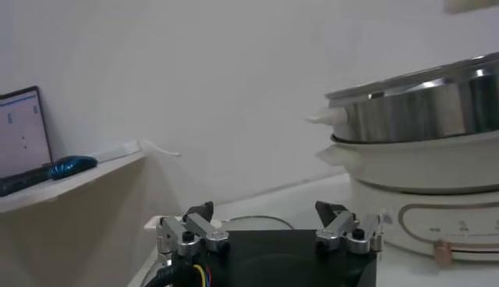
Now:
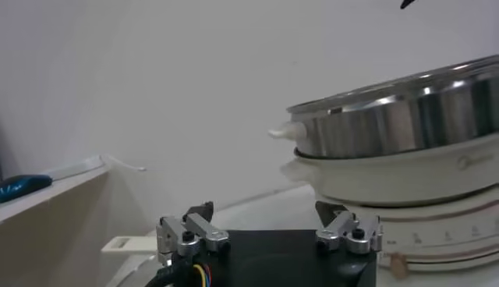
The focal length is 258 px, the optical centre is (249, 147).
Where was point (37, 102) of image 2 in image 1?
[83, 90]
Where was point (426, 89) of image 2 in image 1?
[479, 71]
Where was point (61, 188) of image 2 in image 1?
[104, 170]
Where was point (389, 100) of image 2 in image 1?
[436, 83]
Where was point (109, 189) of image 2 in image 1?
[146, 173]
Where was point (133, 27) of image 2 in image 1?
[170, 17]
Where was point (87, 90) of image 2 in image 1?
[127, 79]
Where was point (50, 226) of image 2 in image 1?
[93, 205]
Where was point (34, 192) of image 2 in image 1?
[84, 171]
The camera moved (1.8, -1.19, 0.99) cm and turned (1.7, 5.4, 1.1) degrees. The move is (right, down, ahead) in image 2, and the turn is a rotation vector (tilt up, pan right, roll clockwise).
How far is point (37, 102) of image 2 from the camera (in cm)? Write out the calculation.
Match in image 1: (83, 90)
Lens distortion: small
With the camera's turn undone = (83, 90) rotated by (-1.7, -5.4, -1.1) degrees = (46, 98)
Shift in x = 46 - 37 = 9 px, too small to triangulate
Estimated depth ≈ 65.3 cm
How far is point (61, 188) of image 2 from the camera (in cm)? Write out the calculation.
Match in image 1: (104, 170)
Lens distortion: small
With the camera's turn undone = (104, 170) rotated by (-1.7, -5.4, -1.1) degrees = (70, 183)
Shift in x = 70 - 61 = 9 px, too small to triangulate
Estimated depth ≈ 49.6 cm
